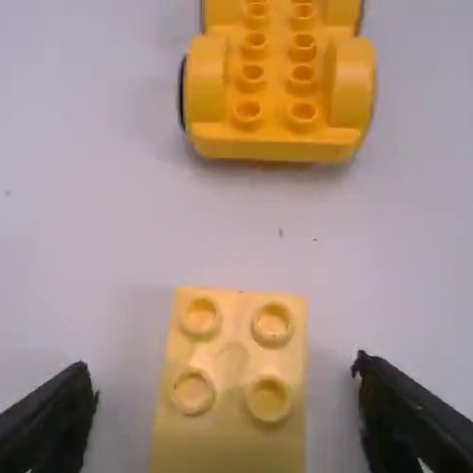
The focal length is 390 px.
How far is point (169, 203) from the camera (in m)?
0.130
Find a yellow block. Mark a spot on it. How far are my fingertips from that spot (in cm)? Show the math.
Where the fingertips would meet: pixel (227, 379), depth ≈ 9.5 cm
Yellow block: pixel (231, 399), depth ≈ 8.2 cm
Ahead = object depth - fingertip depth = 8.2 - 9.5 = -1.3 cm
Right of the fingertips ≈ 0.1 cm
Down from the fingertips ≈ 0.0 cm
Straight-line distance = sqrt(ahead^2 + right^2 + down^2) = sqrt((-1.3)^2 + 0.1^2 + 0.0^2) = 1.3 cm
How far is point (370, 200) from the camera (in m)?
0.127
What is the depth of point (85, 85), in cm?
15.7
